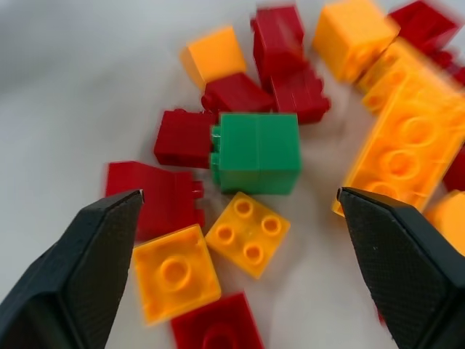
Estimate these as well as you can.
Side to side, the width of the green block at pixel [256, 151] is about 0.040 meters.
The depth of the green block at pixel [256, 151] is 0.125 meters.
